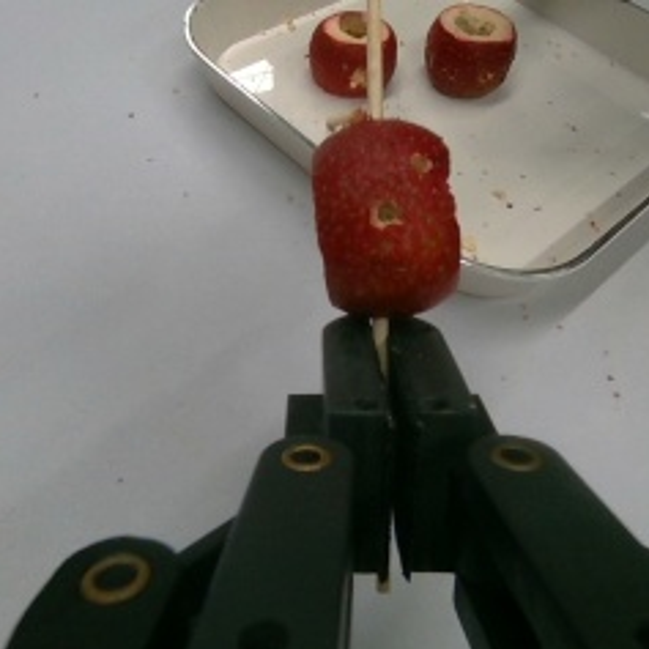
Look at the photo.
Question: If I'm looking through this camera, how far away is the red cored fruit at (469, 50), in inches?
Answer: Maybe 7.4 in.

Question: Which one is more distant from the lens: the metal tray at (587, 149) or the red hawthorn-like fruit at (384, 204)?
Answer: Farther: the metal tray

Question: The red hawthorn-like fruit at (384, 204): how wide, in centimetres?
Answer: My estimate is 2.0 cm.

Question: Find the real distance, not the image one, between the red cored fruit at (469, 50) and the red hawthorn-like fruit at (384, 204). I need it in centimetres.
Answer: It comes to 13.6 cm.

